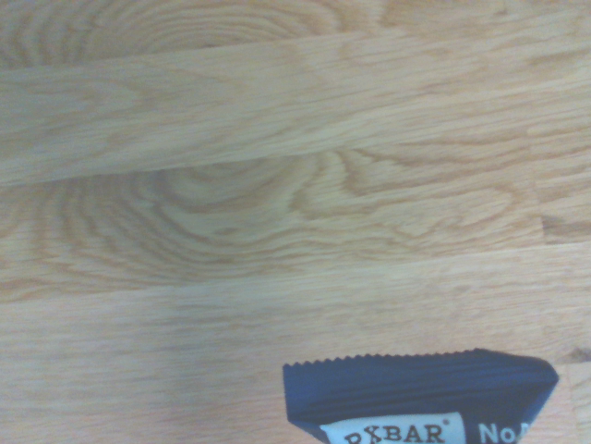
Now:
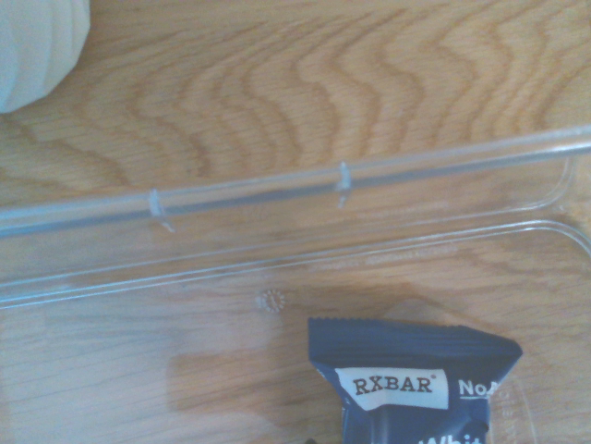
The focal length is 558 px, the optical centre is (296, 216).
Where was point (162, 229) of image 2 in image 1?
out of view
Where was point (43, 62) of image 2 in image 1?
out of view
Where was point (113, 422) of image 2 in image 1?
out of view
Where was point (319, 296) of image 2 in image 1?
out of view
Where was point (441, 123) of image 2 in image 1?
out of view
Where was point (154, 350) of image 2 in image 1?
out of view
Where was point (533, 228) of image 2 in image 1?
out of view
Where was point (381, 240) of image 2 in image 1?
out of view
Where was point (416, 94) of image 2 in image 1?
out of view
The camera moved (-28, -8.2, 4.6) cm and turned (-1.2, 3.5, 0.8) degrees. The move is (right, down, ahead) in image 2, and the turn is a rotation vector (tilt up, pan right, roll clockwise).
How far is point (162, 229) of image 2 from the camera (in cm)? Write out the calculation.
In image 1: out of view, so can't triangulate
Estimated depth ≈ 18.6 cm
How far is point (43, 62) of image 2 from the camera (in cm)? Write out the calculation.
In image 1: out of view, so can't triangulate
Estimated depth ≈ 16.3 cm
